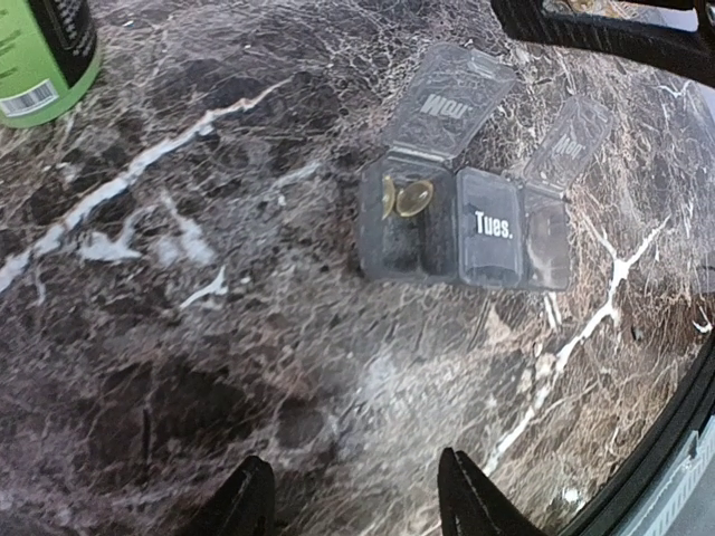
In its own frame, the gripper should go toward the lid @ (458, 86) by 2.7 cm to the right and 9.4 cm up.
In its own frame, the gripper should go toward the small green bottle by 8.8 cm to the left and 11.1 cm up.
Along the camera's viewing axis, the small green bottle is 7.5 cm out.
